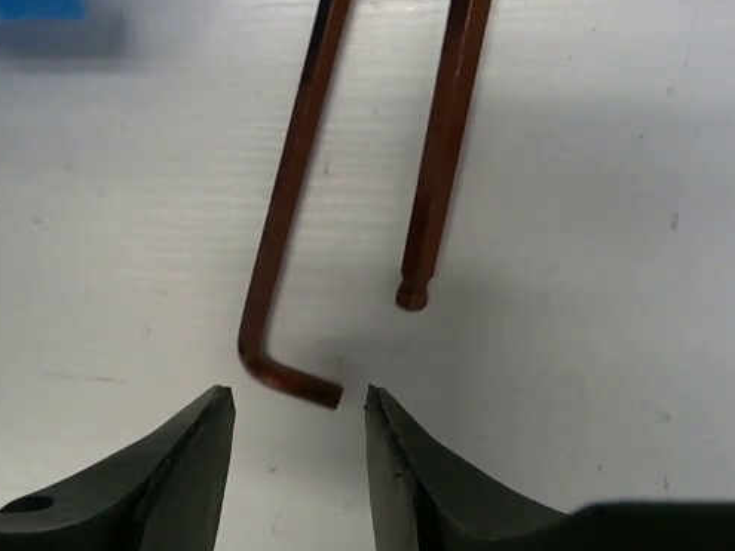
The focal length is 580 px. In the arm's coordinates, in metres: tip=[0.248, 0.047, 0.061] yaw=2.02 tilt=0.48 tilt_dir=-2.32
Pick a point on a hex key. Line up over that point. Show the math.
Hex key: pixel (284, 379)
Spot straight below the gripper: (332, 322)
Gap right in the picture ≈ -0.016 m
Gap up in the picture ≈ -0.022 m
Picture right, in the arm's axes = (cos(yaw), sin(yaw)) = (cos(2.02), sin(2.02)) = (-0.434, 0.901)
Picture up, in the arm's axes = (-sin(yaw), cos(yaw)) = (-0.901, -0.434)
Move = gap right * picture right + gap up * picture up = -0.016 * (-0.434, 0.901) + (-0.022) * (-0.901, -0.434) = (0.027, -0.005) m
Target = tip + move = (0.248, 0.047) + (0.027, -0.005) = (0.275, 0.042) m
Distance to move = sqrt(0.027^2 + (-0.005)^2) = 0.027 m
Lined up already (within 0.02 m)? 0.027 >= 0.02, so no
